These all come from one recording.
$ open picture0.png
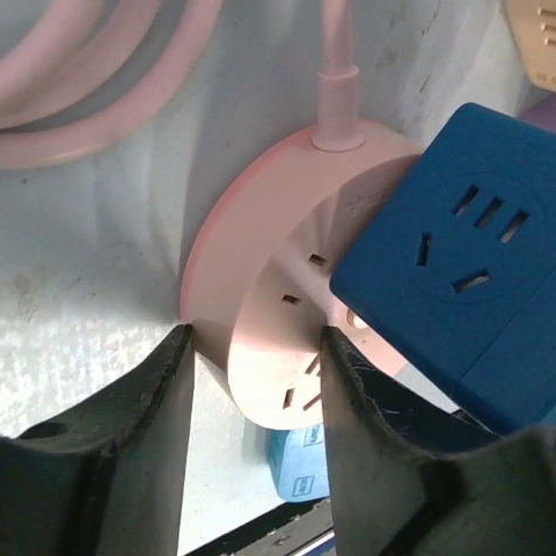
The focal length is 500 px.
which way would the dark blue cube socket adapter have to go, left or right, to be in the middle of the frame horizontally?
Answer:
left
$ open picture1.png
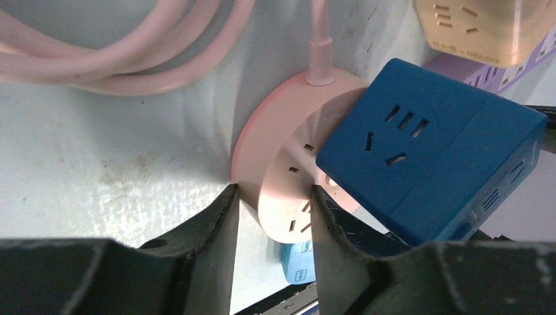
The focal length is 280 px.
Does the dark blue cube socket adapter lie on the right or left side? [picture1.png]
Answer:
right
